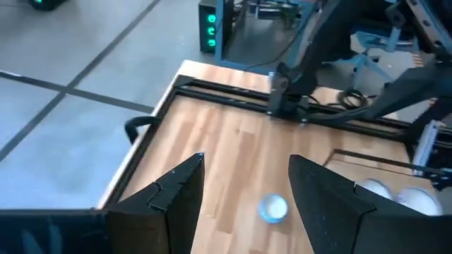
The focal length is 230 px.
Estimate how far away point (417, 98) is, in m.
0.18
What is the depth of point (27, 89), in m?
1.96
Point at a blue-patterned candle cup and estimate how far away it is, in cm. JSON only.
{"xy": [273, 207], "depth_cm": 52.6}
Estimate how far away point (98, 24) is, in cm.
268.0
